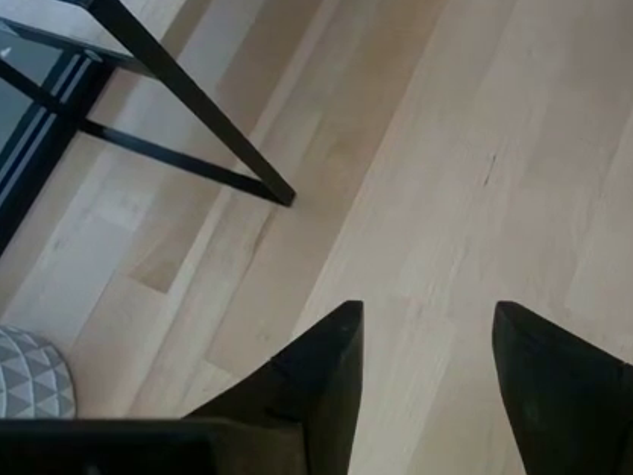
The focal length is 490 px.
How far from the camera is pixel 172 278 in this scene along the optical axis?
35.2 centimetres

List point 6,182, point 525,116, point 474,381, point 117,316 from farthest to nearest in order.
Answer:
1. point 6,182
2. point 117,316
3. point 525,116
4. point 474,381

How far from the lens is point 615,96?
290 millimetres

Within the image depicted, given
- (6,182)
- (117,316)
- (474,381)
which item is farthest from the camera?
(6,182)

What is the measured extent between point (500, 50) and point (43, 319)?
376 mm

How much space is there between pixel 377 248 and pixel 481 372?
0.322 ft

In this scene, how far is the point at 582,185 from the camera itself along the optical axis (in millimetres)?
278

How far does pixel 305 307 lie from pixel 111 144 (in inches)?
8.67

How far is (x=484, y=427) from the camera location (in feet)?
0.831

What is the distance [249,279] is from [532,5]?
0.275 meters

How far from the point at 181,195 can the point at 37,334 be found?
13.9cm

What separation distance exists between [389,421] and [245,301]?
0.120 metres

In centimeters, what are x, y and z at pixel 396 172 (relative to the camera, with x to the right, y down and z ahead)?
(5.4, -4.3, 32.2)

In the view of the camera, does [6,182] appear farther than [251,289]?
Yes

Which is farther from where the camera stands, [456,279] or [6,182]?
[6,182]

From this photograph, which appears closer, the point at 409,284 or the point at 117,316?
the point at 409,284

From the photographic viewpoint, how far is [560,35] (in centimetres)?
31.7

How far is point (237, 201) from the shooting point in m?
0.356

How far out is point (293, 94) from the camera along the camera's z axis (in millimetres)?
372

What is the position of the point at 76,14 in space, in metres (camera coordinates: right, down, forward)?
(-0.110, -0.104, 0.246)

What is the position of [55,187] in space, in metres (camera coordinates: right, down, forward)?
(-0.205, -0.040, 0.419)

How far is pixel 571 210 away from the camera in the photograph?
0.906ft

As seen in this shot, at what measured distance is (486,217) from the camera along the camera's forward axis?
11.49 inches
